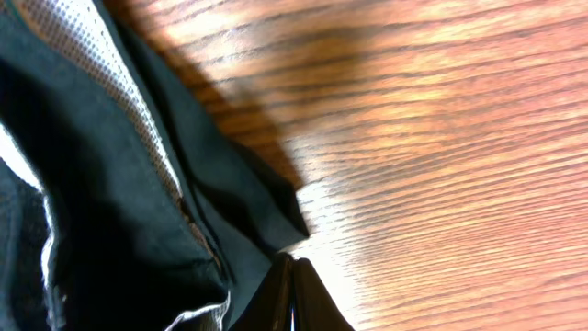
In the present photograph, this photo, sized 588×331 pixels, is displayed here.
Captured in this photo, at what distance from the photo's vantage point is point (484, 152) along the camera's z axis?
0.13 meters

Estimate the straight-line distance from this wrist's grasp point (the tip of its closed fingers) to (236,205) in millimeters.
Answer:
53

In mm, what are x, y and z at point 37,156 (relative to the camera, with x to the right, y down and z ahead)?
(-110, -3, 127)

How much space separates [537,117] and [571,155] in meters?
0.03

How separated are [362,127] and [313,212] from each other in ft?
0.16

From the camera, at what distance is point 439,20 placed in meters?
0.10

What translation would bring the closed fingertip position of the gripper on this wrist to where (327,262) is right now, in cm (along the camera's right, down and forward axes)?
(2.0, 1.8, 6.4)

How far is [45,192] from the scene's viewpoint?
0.435 ft

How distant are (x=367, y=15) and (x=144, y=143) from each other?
0.10m

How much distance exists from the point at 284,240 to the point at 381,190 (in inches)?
2.08

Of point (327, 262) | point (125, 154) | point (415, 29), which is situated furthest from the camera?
point (327, 262)

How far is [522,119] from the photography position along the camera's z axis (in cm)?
12.2

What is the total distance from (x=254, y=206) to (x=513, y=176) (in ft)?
0.39

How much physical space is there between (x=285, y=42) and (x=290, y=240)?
0.09 meters

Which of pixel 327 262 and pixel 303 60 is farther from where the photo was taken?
pixel 327 262

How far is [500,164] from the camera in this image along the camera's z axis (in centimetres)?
13.1

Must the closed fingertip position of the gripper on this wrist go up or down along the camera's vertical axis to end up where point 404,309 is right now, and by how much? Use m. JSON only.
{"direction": "down", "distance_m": 0.052}

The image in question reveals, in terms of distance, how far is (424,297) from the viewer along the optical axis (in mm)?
171

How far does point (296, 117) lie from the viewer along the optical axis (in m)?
0.12

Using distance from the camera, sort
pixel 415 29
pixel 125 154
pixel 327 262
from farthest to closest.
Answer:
1. pixel 327 262
2. pixel 125 154
3. pixel 415 29

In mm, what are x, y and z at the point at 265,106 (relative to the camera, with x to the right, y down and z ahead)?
(-11, -23, 120)

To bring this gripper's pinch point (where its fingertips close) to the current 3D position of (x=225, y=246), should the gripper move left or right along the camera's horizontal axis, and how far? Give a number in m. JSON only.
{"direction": "left", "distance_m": 0.032}

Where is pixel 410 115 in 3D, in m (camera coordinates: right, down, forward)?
(0.049, -0.020, 0.121)

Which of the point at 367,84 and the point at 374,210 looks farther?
the point at 374,210

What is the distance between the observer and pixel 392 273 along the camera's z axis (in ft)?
0.53

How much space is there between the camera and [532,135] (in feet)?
0.41
